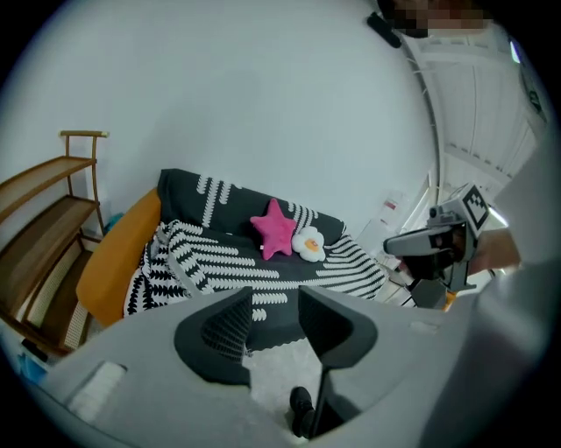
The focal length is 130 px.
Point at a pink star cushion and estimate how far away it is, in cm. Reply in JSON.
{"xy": [275, 227], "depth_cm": 77.7}
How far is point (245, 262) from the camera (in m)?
0.658
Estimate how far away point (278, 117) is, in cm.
65.3
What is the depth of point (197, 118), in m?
0.512
